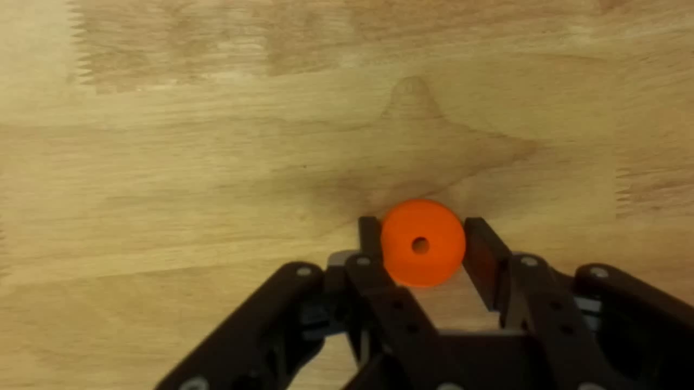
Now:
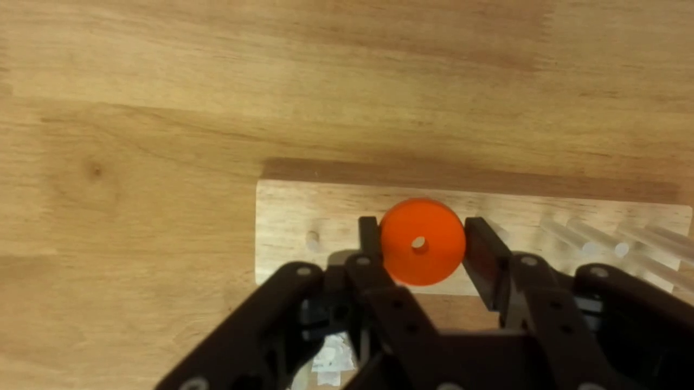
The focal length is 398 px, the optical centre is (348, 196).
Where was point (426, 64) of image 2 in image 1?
out of view
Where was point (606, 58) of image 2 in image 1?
out of view
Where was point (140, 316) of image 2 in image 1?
out of view
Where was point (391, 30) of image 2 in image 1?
out of view
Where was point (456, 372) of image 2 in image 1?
on the gripper
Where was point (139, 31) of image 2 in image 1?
hidden
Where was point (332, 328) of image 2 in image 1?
on the gripper
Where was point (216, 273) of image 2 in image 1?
out of view
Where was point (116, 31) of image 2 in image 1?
hidden
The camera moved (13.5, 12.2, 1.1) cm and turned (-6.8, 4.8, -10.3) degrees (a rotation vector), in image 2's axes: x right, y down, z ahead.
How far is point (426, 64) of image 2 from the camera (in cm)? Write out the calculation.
In image 1: out of view, so can't triangulate
Depth by eye ≈ 18.7 cm
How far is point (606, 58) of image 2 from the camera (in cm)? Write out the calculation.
In image 1: out of view, so can't triangulate
Depth by eye ≈ 19.0 cm
